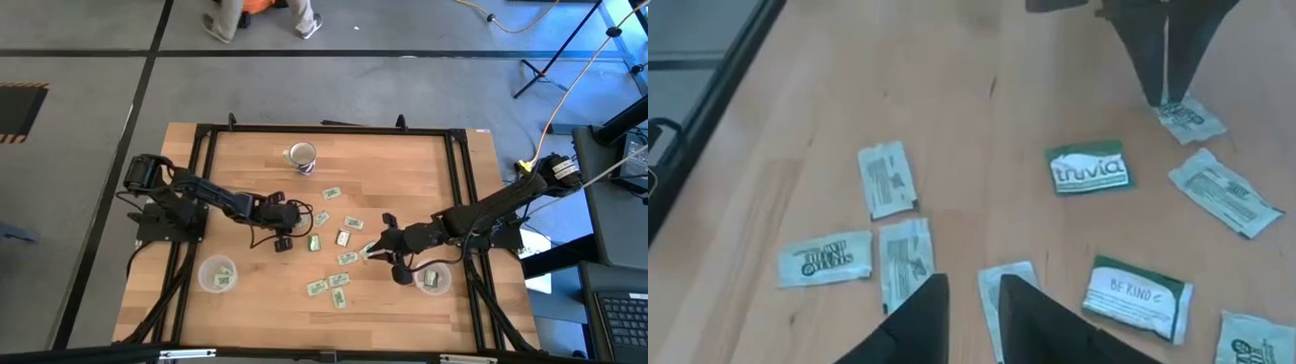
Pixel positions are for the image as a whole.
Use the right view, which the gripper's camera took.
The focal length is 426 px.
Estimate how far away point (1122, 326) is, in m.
0.23
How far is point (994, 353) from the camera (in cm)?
22.6
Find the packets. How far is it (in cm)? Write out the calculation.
Location: (896, 255)
Edges: (881, 268), (933, 262)
Size in the image = sqrt((933 - 881)**2 + (268 - 262)**2) = 52 px
Real size ~ 3.3 cm
Distance = focal length * real size / size in the image = 426 * 3.3 / 52 = 27.0 cm
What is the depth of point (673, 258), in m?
0.29
